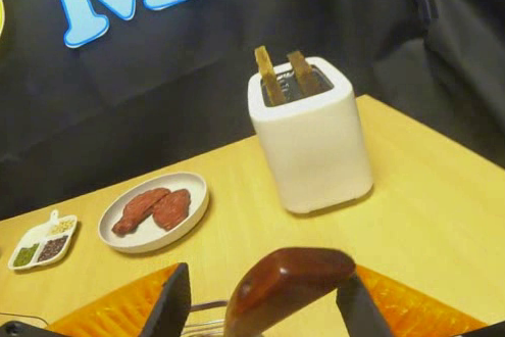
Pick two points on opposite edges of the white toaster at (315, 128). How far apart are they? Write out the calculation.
Actual span ~ 11.2 cm
Edges: (259, 141), (359, 118)
Span in pixels = sqrt((359 - 259)**2 + (141 - 118)**2) = 103 px
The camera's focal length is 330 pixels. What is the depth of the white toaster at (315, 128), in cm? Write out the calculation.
Distance = focal length * actual span / span in pixels = 330 * 11.2 / 103 = 35.9 cm
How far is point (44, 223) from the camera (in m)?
0.600
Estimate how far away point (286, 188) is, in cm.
38.3
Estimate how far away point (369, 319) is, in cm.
9.4
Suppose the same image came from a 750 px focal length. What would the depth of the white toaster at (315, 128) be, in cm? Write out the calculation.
Distance = focal length * actual span / span in pixels = 750 * 11.2 / 103 = 81.6 cm
